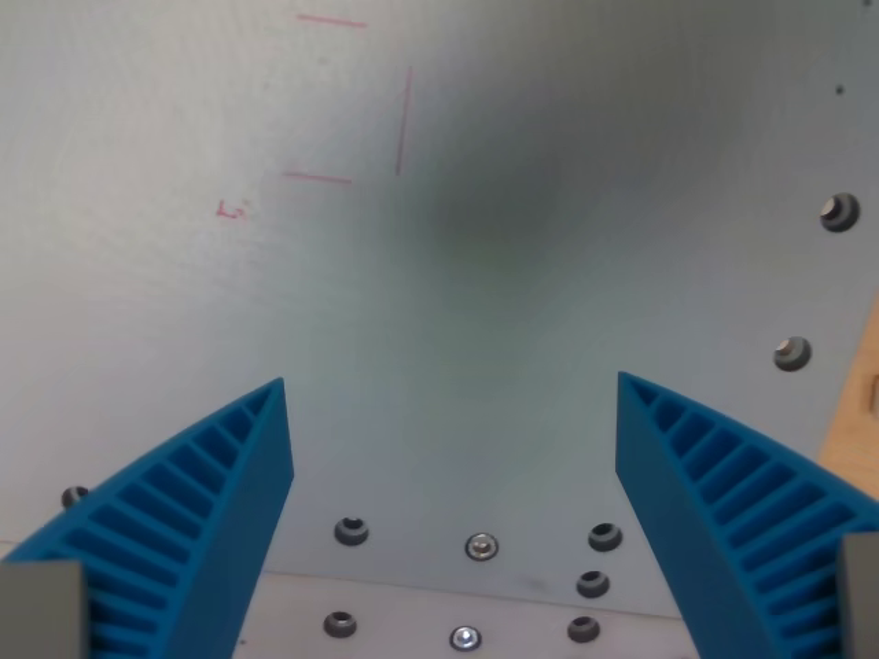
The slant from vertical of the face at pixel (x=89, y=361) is 90 degrees.
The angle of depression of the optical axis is 70 degrees.
